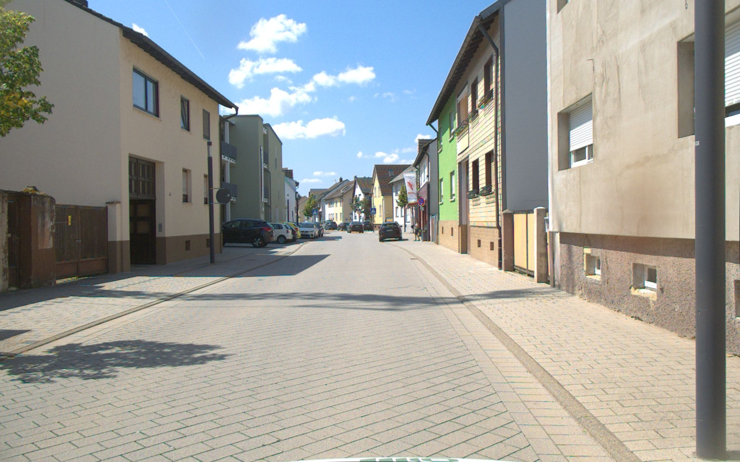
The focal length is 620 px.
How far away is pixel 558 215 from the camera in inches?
484

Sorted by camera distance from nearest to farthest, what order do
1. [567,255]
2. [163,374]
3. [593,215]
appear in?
[163,374] → [593,215] → [567,255]

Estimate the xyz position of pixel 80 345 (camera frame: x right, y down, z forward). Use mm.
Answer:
(-3753, 1427, 7908)

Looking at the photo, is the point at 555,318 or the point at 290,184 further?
the point at 290,184

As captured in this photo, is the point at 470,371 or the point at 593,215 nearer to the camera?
the point at 470,371

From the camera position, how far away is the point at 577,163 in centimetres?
1186

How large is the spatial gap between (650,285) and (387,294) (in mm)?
5432

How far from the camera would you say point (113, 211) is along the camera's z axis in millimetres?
19167

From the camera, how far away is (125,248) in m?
19.5

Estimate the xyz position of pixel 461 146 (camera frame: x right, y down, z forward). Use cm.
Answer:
(367, -332, 2685)

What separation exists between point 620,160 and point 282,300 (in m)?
6.46

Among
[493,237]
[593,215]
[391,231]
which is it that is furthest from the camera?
[391,231]

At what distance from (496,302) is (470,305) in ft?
1.67

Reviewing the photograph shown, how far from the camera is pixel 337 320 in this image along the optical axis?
9.29 meters

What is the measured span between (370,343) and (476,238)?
1615cm

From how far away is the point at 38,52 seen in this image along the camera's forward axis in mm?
7445

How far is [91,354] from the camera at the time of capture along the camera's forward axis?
7.26 m

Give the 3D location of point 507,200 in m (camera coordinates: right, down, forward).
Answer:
(3.83, -0.75, 18.21)

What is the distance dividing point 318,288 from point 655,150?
311 inches

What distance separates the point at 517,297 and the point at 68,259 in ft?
39.8

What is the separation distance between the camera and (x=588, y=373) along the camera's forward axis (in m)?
6.02

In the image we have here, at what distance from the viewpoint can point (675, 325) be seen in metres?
7.87

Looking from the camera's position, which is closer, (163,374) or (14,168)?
(163,374)
